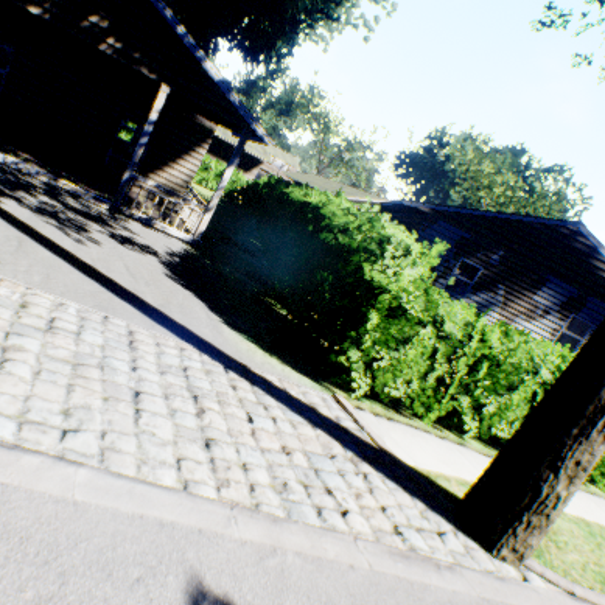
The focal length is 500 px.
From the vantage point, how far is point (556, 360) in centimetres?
1035

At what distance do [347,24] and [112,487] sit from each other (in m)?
31.7

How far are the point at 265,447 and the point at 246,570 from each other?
1.85 m

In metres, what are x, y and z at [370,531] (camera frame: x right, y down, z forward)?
(0.64, 2.27, 5.13)

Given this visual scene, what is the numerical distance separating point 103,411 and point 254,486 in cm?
159

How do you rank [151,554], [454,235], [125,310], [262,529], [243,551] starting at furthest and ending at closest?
[454,235] > [125,310] > [262,529] > [243,551] > [151,554]

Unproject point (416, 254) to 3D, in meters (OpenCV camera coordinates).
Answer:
(1.96, -0.87, 9.40)

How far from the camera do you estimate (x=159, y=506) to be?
376 centimetres

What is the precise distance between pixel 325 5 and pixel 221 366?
19680 mm

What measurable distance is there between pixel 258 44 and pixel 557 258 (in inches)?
702

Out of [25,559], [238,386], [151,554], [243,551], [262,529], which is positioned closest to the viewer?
[25,559]

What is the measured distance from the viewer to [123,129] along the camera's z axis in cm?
3545

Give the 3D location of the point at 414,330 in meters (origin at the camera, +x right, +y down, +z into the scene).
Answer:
(1.79, 0.46, 8.68)

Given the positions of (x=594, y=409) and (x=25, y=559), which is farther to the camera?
(x=594, y=409)

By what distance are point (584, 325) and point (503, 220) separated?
28.6 ft

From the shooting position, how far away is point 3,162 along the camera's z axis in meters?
11.5

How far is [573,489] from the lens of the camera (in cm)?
608

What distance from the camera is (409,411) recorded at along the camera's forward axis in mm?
9234

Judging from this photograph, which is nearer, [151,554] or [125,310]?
[151,554]

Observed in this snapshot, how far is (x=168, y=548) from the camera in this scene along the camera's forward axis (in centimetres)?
344

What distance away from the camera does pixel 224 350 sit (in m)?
7.76

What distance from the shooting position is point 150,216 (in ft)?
44.9

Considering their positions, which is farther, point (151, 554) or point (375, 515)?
point (375, 515)
